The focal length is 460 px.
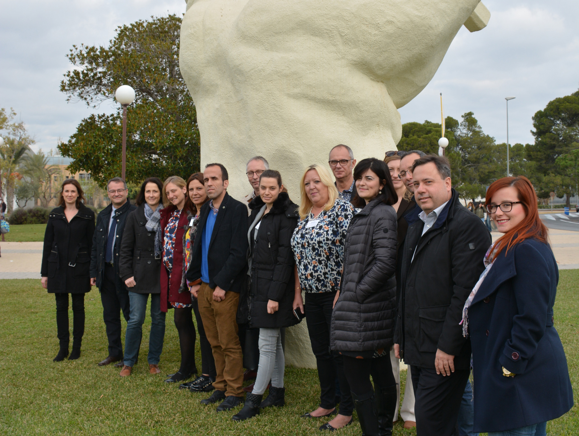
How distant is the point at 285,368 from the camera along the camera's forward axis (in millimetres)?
4645

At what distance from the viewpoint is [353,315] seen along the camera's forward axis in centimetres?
274

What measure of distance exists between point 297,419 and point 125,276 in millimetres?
2213

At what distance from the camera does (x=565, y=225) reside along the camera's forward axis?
1022 inches

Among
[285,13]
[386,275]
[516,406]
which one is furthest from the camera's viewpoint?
[285,13]

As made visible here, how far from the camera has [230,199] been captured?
3.92 meters

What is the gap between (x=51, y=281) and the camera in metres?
5.02

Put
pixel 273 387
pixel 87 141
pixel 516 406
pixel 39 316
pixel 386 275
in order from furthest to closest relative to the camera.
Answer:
pixel 87 141, pixel 39 316, pixel 273 387, pixel 386 275, pixel 516 406

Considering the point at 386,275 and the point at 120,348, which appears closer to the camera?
the point at 386,275

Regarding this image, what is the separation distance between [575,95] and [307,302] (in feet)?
161

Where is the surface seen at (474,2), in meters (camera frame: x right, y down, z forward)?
(1.87, -2.19, 4.66)

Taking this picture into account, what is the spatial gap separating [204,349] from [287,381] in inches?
32.5

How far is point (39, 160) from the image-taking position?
4253cm

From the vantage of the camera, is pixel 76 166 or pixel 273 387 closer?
pixel 273 387

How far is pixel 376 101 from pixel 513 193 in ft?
9.82

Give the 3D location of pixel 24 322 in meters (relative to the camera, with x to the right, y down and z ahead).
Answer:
(-3.93, 1.54, 6.81)

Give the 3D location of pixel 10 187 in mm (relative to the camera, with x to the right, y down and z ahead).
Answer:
(-22224, -2441, 36594)

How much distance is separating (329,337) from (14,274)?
1055cm

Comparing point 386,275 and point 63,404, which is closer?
point 386,275

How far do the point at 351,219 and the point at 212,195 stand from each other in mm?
1384

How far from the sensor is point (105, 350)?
17.8 ft

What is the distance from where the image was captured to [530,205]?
200 cm

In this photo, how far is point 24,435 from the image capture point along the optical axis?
10.7 feet
